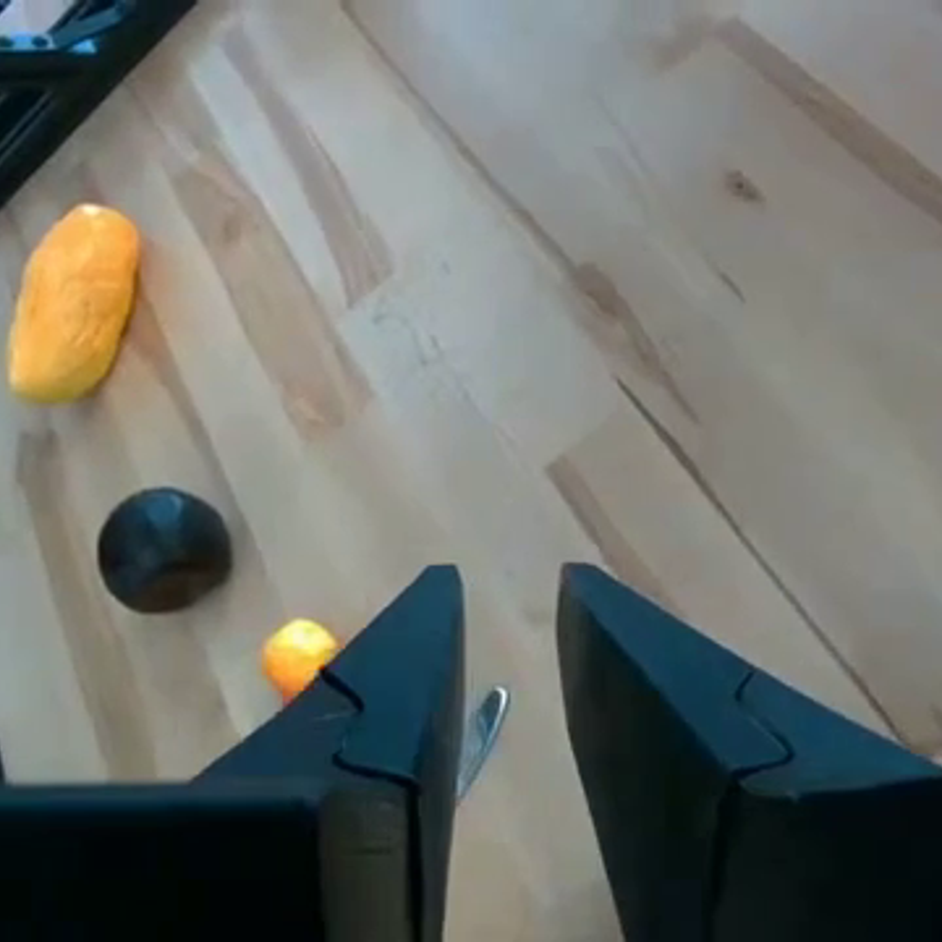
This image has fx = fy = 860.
is the olive-brown oval fruit seen at (163, 553) on the gripper's right side
No.

